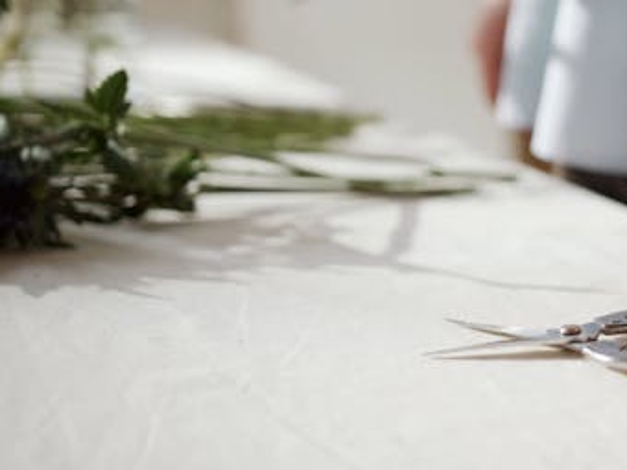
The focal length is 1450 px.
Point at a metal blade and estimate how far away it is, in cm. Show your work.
Location: (508, 343)
Edge pixels: (426, 354), (576, 338)
Size in the image = sqrt((576 - 426)^2 + (354 - 338)^2) = 151 px
True size: about 6.1 cm
Depth = focal length * true size / size in the image = 1450 * 6.1 / 151 = 58.6 cm
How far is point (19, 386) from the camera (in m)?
0.559
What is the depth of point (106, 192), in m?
0.762
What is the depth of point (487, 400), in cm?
54.7
